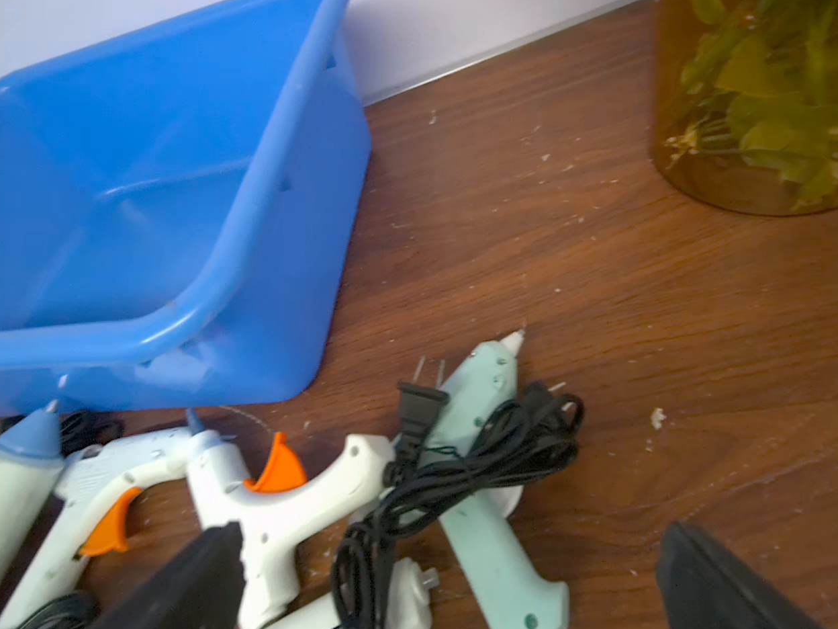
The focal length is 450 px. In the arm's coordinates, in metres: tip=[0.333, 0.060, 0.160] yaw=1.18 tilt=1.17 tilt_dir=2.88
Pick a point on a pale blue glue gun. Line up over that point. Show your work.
Pale blue glue gun: at (522, 603)
Spot straight below the gripper: (532, 624)
Error right in the image ≈ -0.003 m
Error up in the image ≈ 0.006 m
Image right, in the arm's axes = (cos(yaw), sin(yaw)) = (cos(1.18), sin(1.18)) = (0.381, 0.925)
Image up, in the arm's axes = (-sin(yaw), cos(yaw)) = (-0.925, 0.381)
Move = error right · image right + error up · image up = -0.003 · (0.381, 0.925) + 0.006 · (-0.925, 0.381) = (-0.007, 0.000) m
New position = tip + move = (0.333, 0.060) + (-0.007, 0.000) = (0.326, 0.060) m
Distance to move = √((-0.007)² + 0.000²) = 0.007 m
Already lined up (within 0.02 m)? 0.007 < 0.02, so yes
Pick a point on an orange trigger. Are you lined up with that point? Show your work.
Orange trigger: at (285, 474)
Spot straight below the gripper: (532, 624)
Error right in the image ≈ -0.122 m
Error up in the image ≈ 0.064 m
Image right, in the arm's axes = (cos(yaw), sin(yaw)) = (cos(1.18), sin(1.18)) = (0.381, 0.925)
Image up, in the arm's axes = (-sin(yaw), cos(yaw)) = (-0.925, 0.381)
Move = error right · image right + error up · image up = -0.122 · (0.381, 0.925) + 0.064 · (-0.925, 0.381) = (-0.106, -0.088) m
New position = tip + move = (0.333, 0.060) + (-0.106, -0.088) = (0.227, -0.028) m
Distance to move = √((-0.106)² + (-0.088)²) = 0.138 m
Lined up (within 0.02 m)? 0.138 ≥ 0.02, so no
